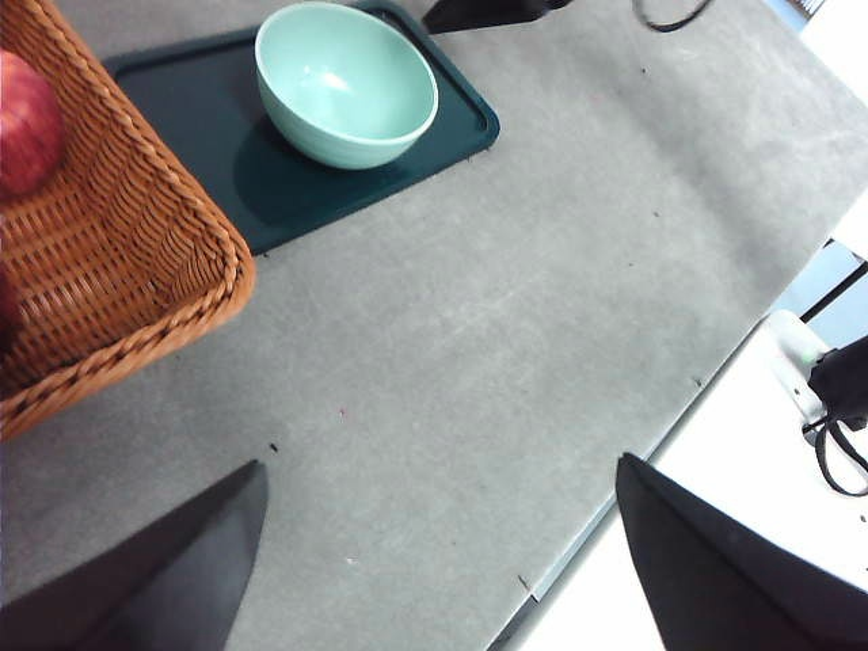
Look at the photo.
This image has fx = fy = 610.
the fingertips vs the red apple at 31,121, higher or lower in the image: Lower.
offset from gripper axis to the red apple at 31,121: Left: 19.4 centimeters, up: 6.0 centimeters.
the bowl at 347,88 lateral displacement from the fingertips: Left: 7.3 centimeters.
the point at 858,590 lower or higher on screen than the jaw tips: Lower.
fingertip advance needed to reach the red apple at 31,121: 20.0 centimeters.
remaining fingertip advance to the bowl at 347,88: 38.6 centimeters.
